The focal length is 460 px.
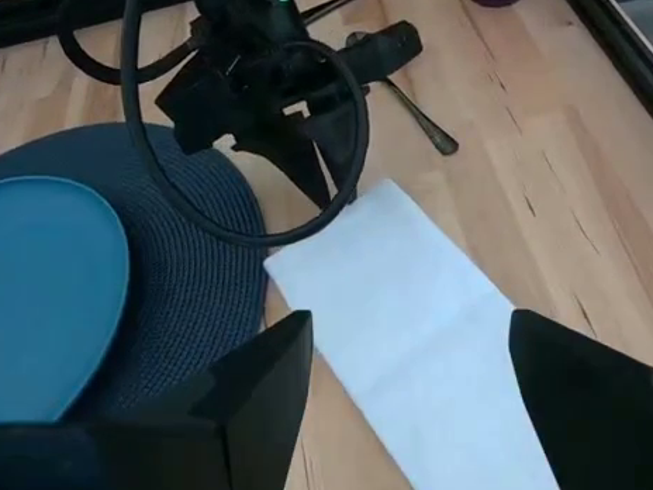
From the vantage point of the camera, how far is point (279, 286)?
350 mm

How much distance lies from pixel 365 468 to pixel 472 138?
0.893 ft

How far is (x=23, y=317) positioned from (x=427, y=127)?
1.199 feet

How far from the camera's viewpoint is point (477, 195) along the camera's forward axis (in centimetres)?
35.5

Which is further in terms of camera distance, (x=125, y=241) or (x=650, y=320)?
(x=125, y=241)

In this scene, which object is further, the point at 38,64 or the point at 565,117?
the point at 38,64

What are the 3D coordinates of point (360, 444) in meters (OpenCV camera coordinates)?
(0.022, 0.124, 0.282)

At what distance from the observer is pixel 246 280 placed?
0.356m

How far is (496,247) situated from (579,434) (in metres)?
0.271

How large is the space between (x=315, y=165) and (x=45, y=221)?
0.846 ft

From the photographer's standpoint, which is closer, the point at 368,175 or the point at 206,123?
the point at 206,123

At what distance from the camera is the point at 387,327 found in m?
0.316

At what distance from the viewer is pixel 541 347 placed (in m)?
0.086

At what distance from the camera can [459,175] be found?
368 mm

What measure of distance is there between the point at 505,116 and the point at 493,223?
11.3 cm

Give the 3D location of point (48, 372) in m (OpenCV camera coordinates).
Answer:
(-0.202, 0.093, 0.349)

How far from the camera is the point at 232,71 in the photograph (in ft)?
0.818

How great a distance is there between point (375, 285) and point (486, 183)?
0.124 meters

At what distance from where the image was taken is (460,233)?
1.120 feet

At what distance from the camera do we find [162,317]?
1.165 feet

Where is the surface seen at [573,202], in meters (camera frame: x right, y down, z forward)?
(0.190, -0.033, 0.334)

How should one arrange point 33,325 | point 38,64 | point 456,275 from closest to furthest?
point 456,275, point 33,325, point 38,64

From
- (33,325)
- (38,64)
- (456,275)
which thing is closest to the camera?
(456,275)
